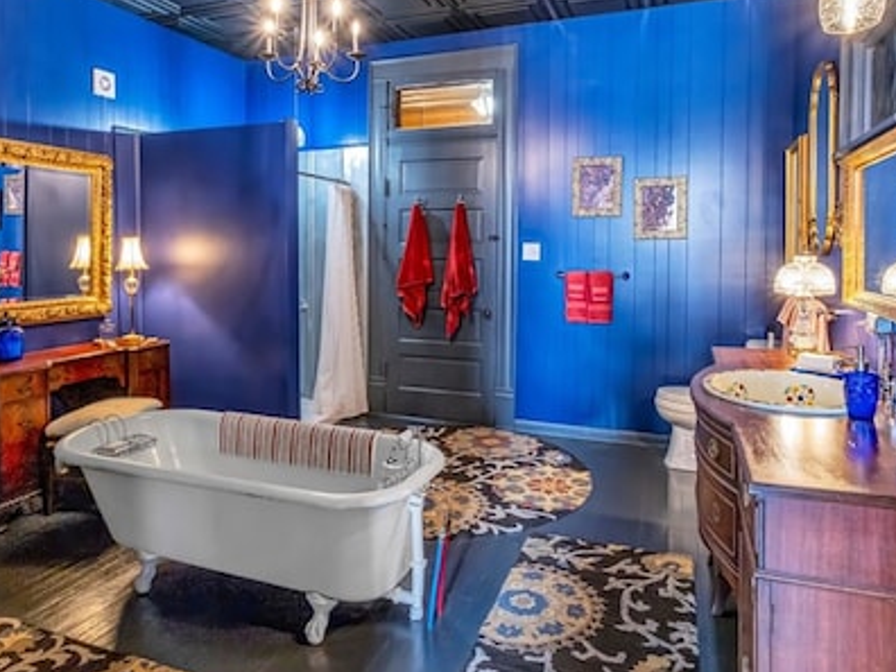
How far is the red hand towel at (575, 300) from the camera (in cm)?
435.9
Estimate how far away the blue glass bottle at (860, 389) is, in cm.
164.8
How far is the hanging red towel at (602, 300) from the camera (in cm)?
430.9
